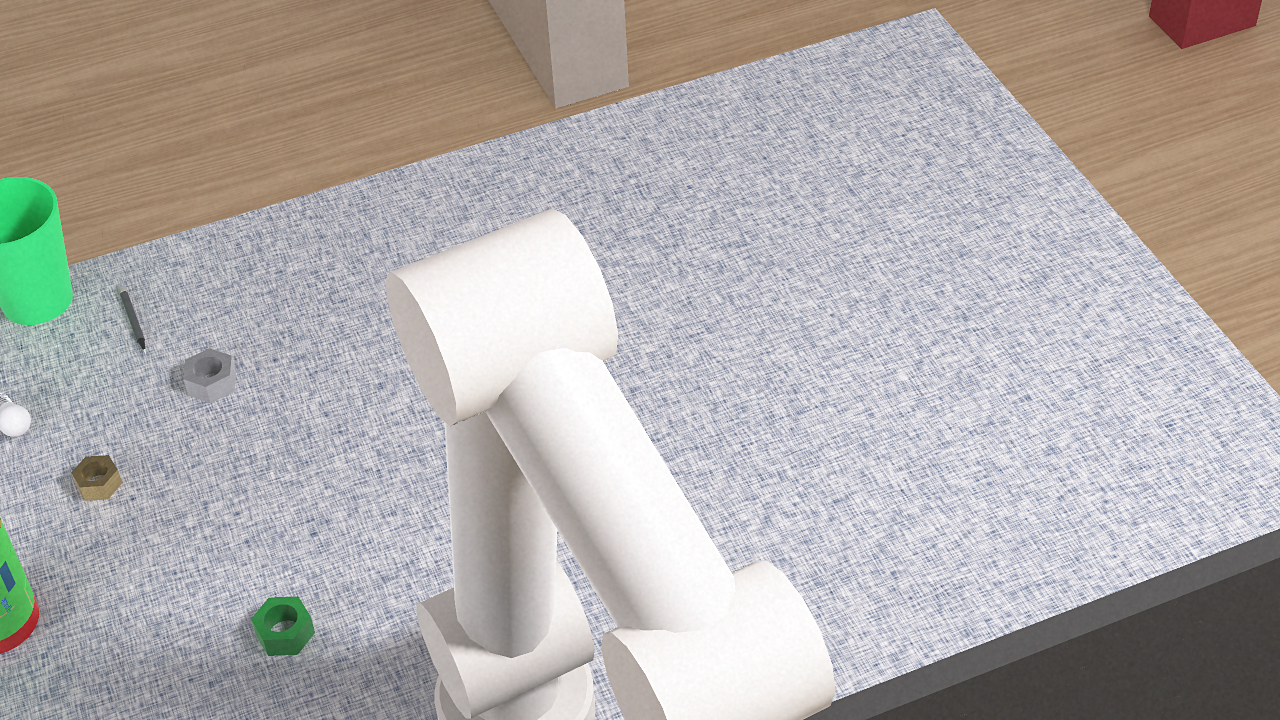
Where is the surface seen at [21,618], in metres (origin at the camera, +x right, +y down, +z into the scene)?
(-0.458, 0.191, 1.453)

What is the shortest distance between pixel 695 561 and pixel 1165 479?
650 millimetres

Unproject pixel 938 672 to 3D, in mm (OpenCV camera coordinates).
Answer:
(188, 196, 1234)

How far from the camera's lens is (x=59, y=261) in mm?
1668

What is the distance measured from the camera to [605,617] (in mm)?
1460

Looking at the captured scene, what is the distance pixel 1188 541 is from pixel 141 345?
0.871 m

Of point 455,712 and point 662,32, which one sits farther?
point 662,32

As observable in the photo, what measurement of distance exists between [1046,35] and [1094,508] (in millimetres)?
2056

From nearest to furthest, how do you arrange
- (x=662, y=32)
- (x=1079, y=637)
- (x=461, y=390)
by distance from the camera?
1. (x=461, y=390)
2. (x=1079, y=637)
3. (x=662, y=32)

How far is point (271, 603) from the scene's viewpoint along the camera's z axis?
1.455m

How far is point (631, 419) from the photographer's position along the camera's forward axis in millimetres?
1014

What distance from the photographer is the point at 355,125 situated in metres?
3.325

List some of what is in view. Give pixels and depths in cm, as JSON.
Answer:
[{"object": "bulb", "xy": [13, 417], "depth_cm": 159.0}, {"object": "nut", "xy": [207, 367], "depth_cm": 164.1}]

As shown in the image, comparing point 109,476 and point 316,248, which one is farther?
point 316,248

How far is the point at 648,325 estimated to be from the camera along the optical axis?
1667 mm

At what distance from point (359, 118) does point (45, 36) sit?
25.45 inches

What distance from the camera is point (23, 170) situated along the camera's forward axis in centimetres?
327.8

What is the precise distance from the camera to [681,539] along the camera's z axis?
100.3cm
